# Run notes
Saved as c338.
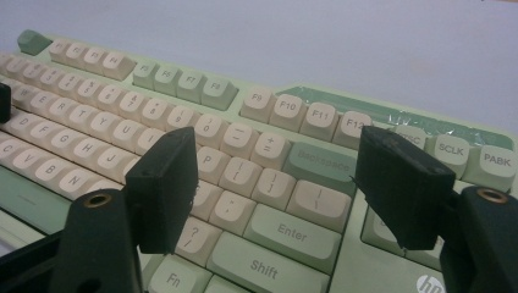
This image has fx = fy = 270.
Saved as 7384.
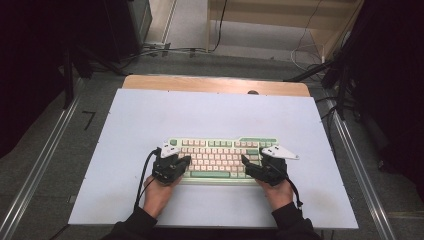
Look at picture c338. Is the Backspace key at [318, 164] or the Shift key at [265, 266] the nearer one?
The Shift key
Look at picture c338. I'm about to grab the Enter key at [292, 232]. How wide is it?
0.016 m
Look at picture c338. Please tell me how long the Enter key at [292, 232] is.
0.040 m
